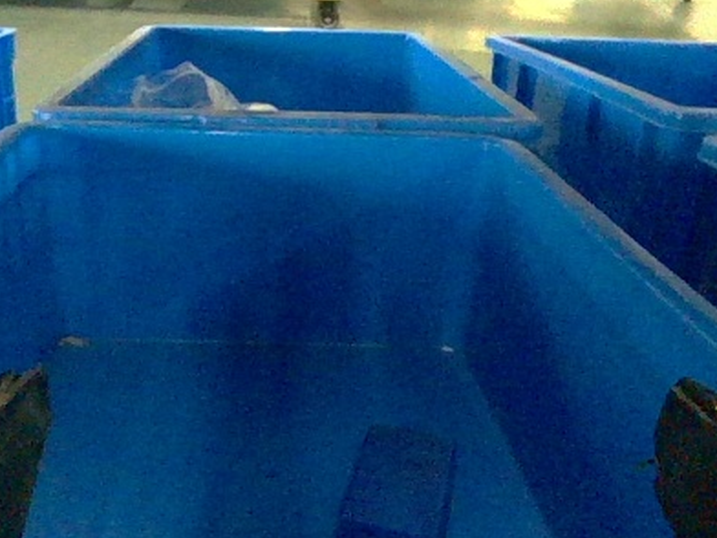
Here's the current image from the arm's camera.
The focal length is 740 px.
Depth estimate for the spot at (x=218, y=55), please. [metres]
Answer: Approximately 0.902m.
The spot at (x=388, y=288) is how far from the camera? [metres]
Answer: Approximately 0.516m.
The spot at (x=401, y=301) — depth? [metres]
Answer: Approximately 0.520m.
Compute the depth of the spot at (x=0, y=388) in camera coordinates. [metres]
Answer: Approximately 0.084m.
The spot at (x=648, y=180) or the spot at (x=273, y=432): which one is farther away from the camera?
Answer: The spot at (x=648, y=180).
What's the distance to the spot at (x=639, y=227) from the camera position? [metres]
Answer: Approximately 0.586m.
